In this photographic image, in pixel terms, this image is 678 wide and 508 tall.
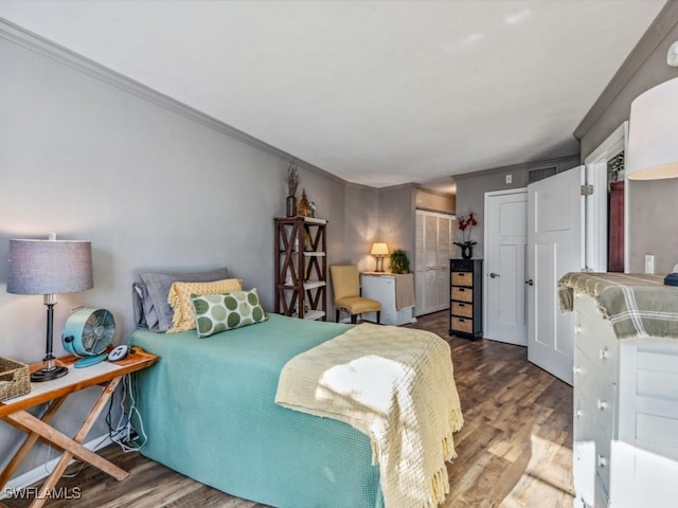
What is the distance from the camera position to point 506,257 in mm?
4176

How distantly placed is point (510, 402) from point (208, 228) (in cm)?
290

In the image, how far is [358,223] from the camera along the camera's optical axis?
5383mm

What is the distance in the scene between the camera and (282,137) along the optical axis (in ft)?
10.5

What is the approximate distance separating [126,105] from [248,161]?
1189 mm

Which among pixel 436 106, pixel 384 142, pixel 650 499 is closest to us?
pixel 650 499

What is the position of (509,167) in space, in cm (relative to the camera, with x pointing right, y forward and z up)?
(229, 433, 116)

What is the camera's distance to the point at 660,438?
899mm

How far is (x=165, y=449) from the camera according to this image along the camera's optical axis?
6.12 ft

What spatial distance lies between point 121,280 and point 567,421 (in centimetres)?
327

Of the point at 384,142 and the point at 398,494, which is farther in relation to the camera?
the point at 384,142

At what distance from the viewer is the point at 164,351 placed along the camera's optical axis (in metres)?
1.89

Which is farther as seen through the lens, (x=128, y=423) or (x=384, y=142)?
(x=384, y=142)

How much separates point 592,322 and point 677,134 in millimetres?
702

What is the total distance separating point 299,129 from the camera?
9.89 feet

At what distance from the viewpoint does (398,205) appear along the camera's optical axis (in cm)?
555

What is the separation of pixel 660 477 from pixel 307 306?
11.1ft

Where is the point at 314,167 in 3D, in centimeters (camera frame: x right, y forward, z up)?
(-33, 427, 115)

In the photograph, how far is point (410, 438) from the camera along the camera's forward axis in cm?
133

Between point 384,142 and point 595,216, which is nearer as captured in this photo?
point 595,216

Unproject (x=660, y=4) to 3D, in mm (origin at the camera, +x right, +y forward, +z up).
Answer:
(1525, 1521, 1183)

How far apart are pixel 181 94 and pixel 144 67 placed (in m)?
0.35

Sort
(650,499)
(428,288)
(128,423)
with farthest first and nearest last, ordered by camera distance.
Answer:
(428,288), (128,423), (650,499)
